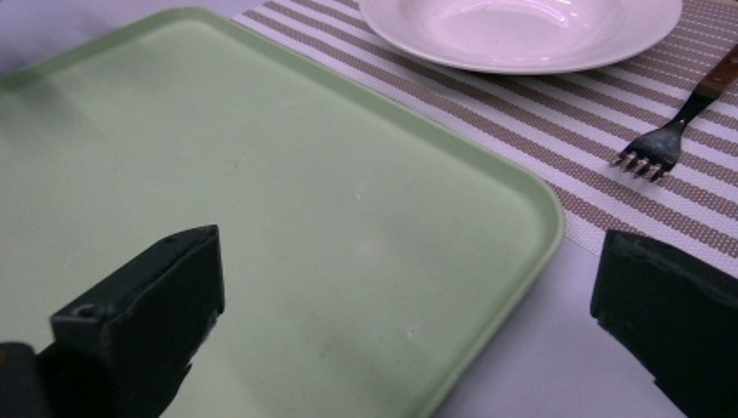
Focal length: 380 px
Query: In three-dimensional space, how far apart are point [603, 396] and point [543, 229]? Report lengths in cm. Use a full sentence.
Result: Point [603, 396] and point [543, 229] are 7.1 centimeters apart.
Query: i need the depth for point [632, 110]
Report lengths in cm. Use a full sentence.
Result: The distance from the camera to point [632, 110] is 22.7 centimeters.
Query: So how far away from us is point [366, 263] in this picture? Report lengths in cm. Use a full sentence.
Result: Point [366, 263] lies at roughly 17.4 centimeters from the camera.
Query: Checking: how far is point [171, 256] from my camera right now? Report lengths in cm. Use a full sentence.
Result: The camera sees point [171, 256] at a depth of 7.1 centimeters.
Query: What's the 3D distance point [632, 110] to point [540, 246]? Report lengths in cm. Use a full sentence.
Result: The real-world distance between point [632, 110] and point [540, 246] is approximately 12.7 centimeters.
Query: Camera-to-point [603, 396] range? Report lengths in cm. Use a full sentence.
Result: Point [603, 396] lies at roughly 13.5 centimeters from the camera.
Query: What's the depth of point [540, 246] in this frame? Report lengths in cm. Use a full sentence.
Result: The depth at point [540, 246] is 17.0 centimeters.
